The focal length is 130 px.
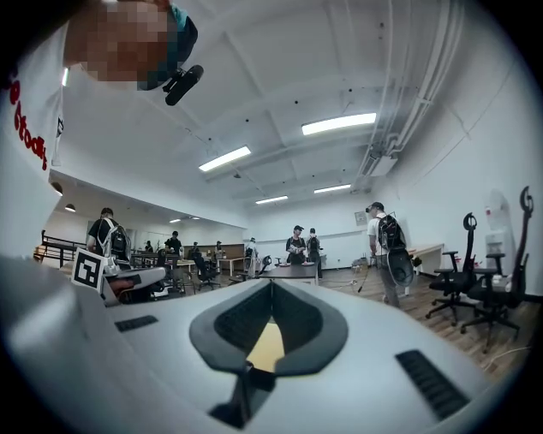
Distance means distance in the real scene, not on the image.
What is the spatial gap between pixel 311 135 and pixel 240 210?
3.98 m

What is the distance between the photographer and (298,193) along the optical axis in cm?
488.6

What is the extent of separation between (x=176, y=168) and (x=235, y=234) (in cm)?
373.2

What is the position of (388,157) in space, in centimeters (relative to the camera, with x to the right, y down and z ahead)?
(262.4, -134.5, 214.8)

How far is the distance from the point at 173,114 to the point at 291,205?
479.6cm

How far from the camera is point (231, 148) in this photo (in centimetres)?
294.2

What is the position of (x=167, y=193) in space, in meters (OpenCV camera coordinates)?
(-2.681, -0.591, 2.791)

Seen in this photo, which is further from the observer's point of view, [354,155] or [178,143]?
[354,155]

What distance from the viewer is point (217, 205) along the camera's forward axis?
14.370ft

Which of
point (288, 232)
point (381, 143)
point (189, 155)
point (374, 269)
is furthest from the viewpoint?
point (288, 232)

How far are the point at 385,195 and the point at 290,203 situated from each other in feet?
11.54

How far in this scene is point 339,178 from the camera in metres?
3.78

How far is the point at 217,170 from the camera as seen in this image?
11.890 feet

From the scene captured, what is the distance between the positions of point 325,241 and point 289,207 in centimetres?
203.5

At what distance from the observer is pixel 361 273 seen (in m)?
3.37

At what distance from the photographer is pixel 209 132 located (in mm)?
2378

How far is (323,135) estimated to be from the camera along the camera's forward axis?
2.51 m

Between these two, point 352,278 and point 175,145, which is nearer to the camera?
point 175,145

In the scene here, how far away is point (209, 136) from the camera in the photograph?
8.144 feet

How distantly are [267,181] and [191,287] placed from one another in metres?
4.09

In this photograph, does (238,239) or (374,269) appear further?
(238,239)

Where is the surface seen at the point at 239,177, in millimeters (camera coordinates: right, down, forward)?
(-742, -909, 2868)

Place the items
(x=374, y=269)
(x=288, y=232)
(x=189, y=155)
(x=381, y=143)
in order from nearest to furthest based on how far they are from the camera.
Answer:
(x=381, y=143), (x=189, y=155), (x=374, y=269), (x=288, y=232)
